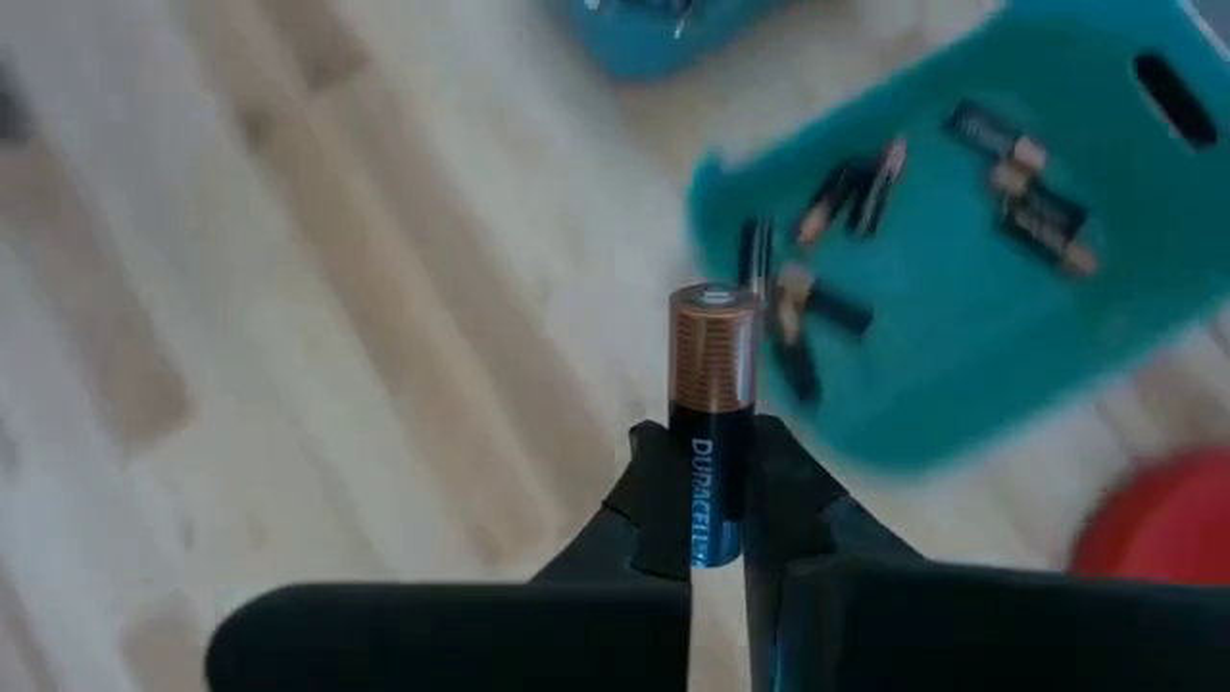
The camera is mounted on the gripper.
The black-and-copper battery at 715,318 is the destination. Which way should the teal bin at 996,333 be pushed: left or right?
left

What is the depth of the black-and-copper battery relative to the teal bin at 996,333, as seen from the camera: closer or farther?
closer

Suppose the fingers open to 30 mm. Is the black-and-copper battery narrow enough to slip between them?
yes

